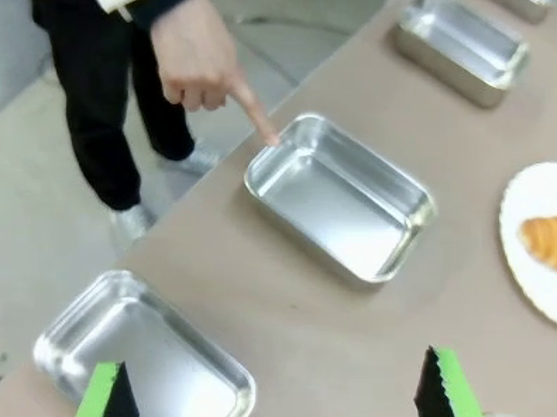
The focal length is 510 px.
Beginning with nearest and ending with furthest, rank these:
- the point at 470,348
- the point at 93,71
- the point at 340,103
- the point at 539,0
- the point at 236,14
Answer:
the point at 470,348, the point at 340,103, the point at 539,0, the point at 93,71, the point at 236,14

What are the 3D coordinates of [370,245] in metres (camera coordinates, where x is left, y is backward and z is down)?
(-0.100, -0.551, 0.040)

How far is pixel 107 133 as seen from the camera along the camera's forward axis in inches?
45.09

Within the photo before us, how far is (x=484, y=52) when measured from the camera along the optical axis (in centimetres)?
71.8

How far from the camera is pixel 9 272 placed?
1.412 metres

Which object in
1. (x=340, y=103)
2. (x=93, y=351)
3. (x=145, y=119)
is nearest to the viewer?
(x=93, y=351)

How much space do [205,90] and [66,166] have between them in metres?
1.237

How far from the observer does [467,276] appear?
0.549m

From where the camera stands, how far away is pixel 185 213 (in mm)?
549

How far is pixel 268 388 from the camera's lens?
47.5 centimetres

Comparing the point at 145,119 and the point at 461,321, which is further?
the point at 145,119

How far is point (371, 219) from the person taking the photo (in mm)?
567

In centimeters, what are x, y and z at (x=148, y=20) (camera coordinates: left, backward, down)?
(12.8, -48.1, -19.1)

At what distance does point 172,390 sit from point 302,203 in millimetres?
245

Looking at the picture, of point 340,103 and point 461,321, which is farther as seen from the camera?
point 340,103

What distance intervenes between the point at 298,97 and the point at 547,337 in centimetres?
42.0

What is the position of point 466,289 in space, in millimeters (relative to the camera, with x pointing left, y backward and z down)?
(-211, -542, 88)

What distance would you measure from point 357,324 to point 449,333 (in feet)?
0.338

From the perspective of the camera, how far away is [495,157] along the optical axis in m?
0.631

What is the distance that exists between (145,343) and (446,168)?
0.408m

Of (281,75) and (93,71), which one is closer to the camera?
(93,71)

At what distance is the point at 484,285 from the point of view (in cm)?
54.6

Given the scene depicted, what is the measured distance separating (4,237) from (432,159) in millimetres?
1358
